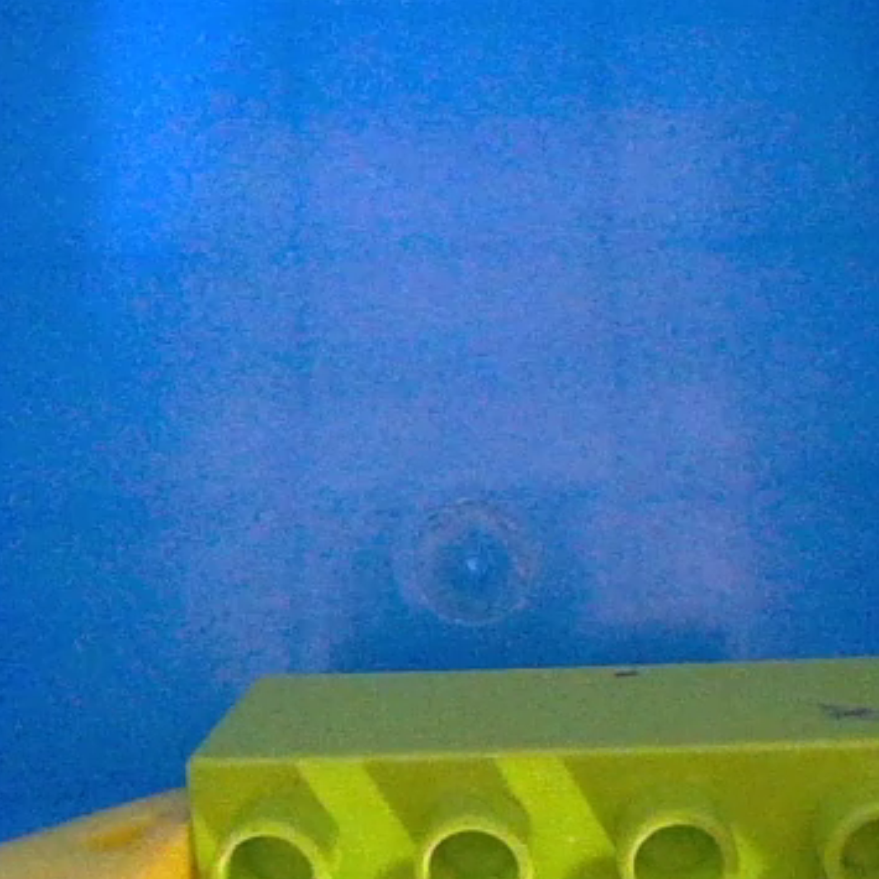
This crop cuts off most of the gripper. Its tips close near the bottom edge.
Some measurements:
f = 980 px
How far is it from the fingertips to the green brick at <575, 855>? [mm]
11 millimeters
